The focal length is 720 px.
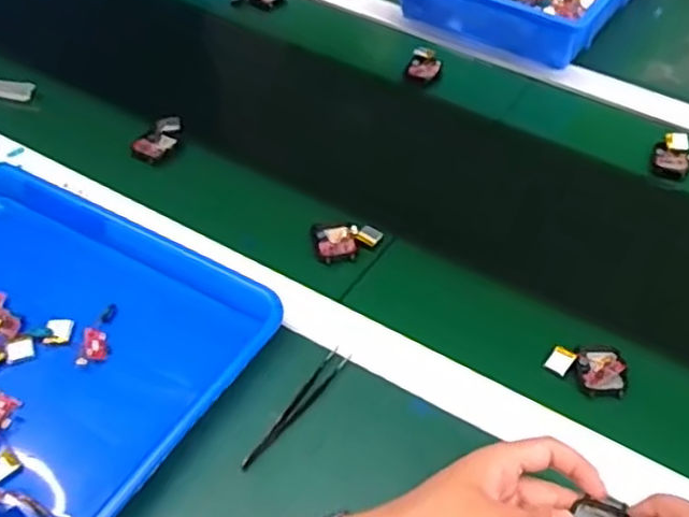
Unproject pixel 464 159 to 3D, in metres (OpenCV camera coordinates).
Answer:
(0.138, -0.110, 0.813)

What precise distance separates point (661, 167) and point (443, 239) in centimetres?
25.5

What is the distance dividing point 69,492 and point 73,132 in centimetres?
44.9

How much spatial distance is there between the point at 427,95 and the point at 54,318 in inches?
17.51

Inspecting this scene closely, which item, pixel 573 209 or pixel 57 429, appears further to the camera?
pixel 573 209

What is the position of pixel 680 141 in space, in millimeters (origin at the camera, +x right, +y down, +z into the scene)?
(332, -115, 689)

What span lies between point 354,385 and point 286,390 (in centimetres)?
5.1

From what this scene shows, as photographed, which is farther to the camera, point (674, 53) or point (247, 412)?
point (674, 53)

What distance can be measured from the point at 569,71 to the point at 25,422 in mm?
634

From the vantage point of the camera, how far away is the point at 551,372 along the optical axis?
53.1 cm

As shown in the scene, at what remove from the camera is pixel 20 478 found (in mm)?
486

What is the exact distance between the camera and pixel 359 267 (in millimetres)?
612

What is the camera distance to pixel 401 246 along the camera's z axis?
0.622 metres

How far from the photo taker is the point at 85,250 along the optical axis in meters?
0.607

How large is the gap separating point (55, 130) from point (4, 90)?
0.057 metres

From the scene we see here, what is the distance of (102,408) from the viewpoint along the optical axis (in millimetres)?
525

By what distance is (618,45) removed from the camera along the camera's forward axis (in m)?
0.832

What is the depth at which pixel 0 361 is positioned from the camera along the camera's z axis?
54.9cm

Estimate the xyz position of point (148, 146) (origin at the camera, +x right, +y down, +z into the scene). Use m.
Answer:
(-0.182, -0.104, 0.715)

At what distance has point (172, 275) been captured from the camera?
583 millimetres
